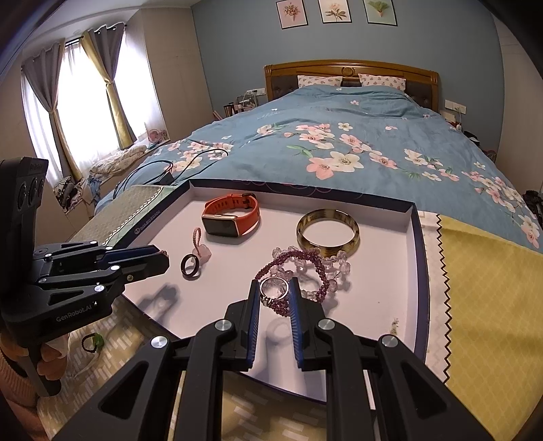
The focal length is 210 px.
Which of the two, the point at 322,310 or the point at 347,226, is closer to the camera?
the point at 322,310

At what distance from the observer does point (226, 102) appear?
2.306 meters

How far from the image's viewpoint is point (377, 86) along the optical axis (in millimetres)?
1243

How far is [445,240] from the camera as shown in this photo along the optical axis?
161mm

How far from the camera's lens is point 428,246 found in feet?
0.540

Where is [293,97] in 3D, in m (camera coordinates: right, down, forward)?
(0.179, -1.162, 1.479)

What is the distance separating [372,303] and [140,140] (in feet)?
9.237

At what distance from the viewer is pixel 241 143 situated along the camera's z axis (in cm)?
80.1

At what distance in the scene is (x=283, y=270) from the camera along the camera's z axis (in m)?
0.166

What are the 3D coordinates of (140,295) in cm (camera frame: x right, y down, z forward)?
(-13.3, 6.1, 17.4)

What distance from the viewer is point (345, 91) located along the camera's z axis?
1.350 m

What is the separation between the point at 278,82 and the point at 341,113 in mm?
1384

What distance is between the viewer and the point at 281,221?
0.224m

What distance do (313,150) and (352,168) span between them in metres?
0.112

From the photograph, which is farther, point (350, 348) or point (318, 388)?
point (318, 388)

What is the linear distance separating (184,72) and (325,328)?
114.69 inches

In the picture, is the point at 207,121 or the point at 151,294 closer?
the point at 151,294
